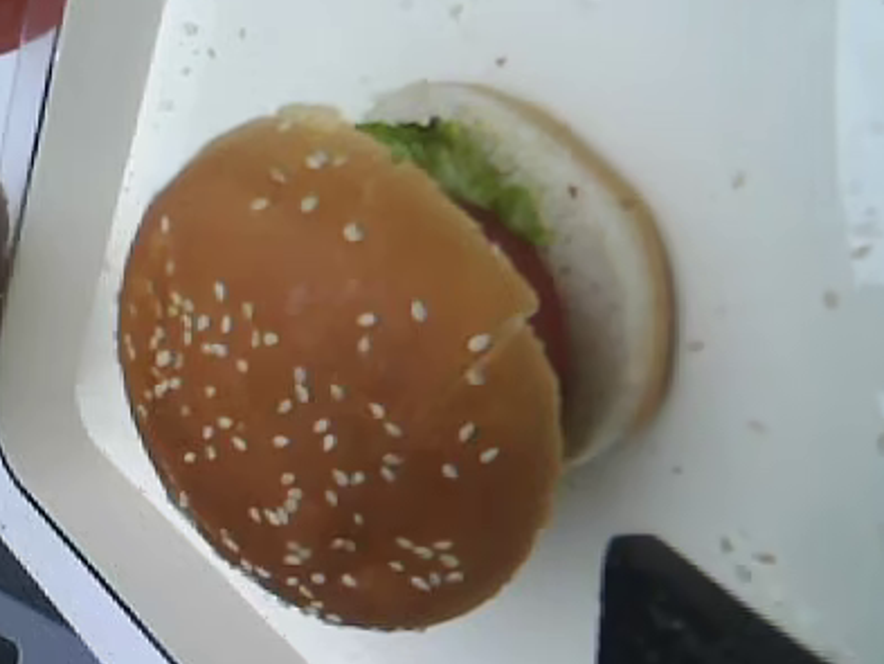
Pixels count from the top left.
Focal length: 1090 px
Query: How far is the bottom bun near [606, 253] laterally from where the fingertips are?
1. 56 millimetres to the left
2. 56 millimetres to the right
Result: 2
Query: What is the depth gap between the gripper fingertips and the bottom bun near [606, 253], along the approach direction only?
1. 283 millimetres
2. 153 millimetres
3. 82 millimetres
Result: 3
Query: vertical distance from gripper axis to the bottom bun near [606, 253] (tool frame), in mm?
Result: 14 millimetres up
